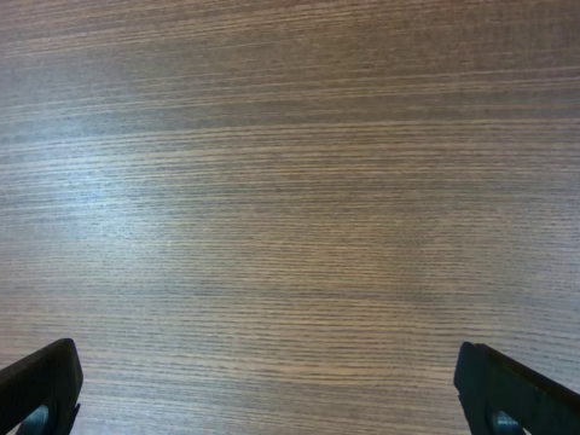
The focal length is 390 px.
- What distance is there between point (462, 222) and point (378, 18)? [inches] No need to be exact.
- Approx. 5 inches
- Can you tell how far point (378, 18) is from the camera? [inches] No need to be exact.
- Approx. 8 inches
- Does point (491, 357) sit beyond the 2 inches mark from the camera? Return a boolean.
- True
